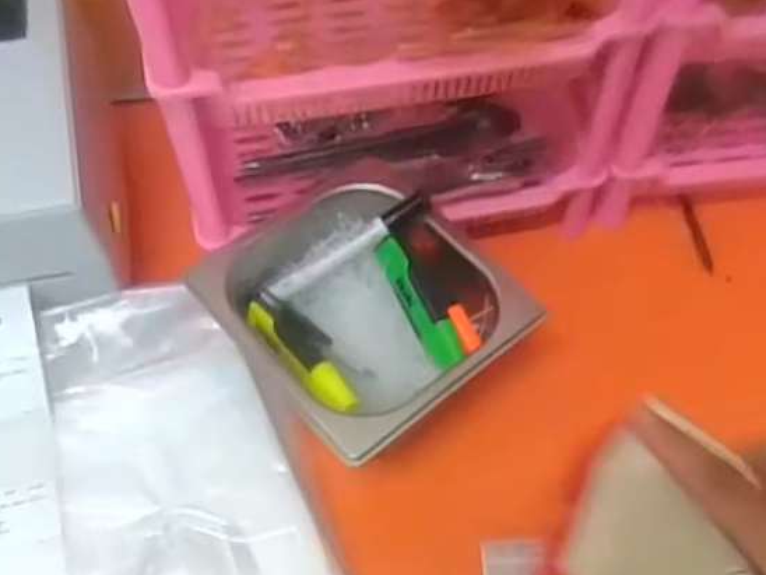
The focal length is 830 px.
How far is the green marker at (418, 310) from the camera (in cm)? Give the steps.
Edges: (379, 244), (457, 364)
Real size parallel to the image plane: about 9.4 cm
Apparent size = sqrt((457 - 379)^2 + (364 - 244)^2) = 143 px
Distance = focal length * real size / apparent size = 830 * 9.4 / 143 = 54.6 cm
